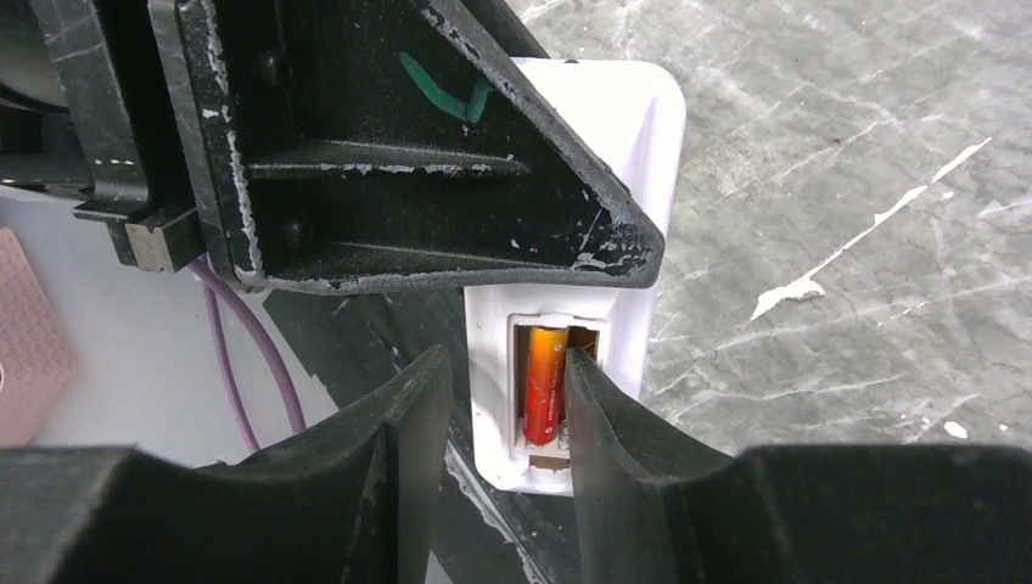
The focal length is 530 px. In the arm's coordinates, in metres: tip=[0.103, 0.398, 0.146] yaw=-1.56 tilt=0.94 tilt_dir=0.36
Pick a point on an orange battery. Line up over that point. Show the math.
Orange battery: at (547, 358)
Spot straight below the gripper: (505, 355)
Gap right in the picture ≈ 0.017 m
Gap up in the picture ≈ 0.002 m
Picture right, in the arm's axes = (cos(yaw), sin(yaw)) = (cos(-1.56), sin(-1.56)) = (0.011, -1.000)
Picture up, in the arm's axes = (-sin(yaw), cos(yaw)) = (1.000, 0.011)
Move = gap right · picture right + gap up · picture up = 0.017 · (0.011, -1.000) + 0.002 · (1.000, 0.011) = (0.002, -0.017) m
Target = tip + move = (0.103, 0.398) + (0.002, -0.017) = (0.105, 0.381) m
Distance to move = √(0.002² + (-0.017)²) = 0.017 m
Lined up before moving (within 0.02 m)? 0.017 < 0.02, so yes
